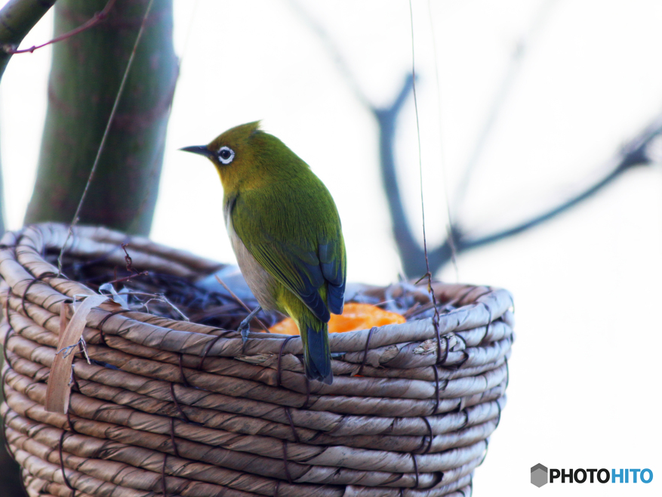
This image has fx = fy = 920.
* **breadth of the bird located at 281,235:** 44 mm.
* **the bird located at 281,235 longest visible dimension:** 107 mm.
